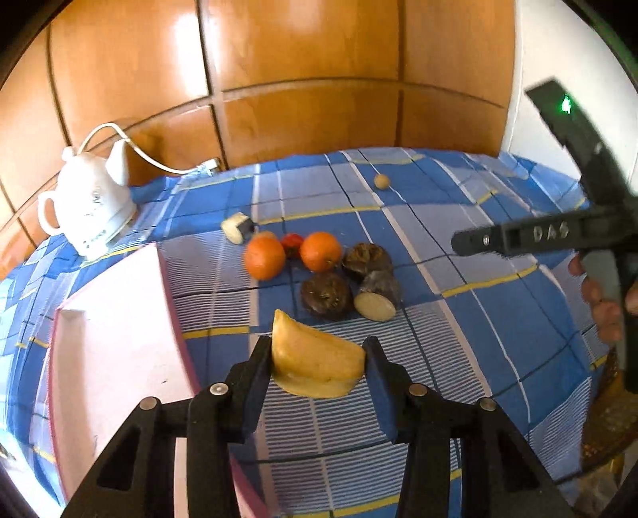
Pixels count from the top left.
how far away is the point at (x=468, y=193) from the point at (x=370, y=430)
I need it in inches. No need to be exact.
15
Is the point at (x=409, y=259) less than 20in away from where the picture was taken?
Yes.
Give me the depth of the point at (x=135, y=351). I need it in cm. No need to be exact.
18
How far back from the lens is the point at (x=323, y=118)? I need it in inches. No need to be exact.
17
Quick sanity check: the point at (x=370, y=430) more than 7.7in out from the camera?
No.
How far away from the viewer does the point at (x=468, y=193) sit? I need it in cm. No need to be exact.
34
